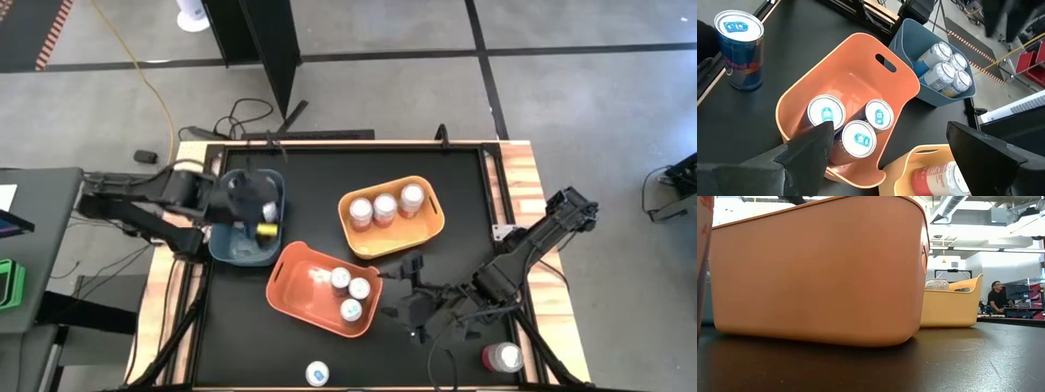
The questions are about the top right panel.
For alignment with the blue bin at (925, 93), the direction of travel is right.
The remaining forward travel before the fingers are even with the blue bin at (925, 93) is 0.375 metres.
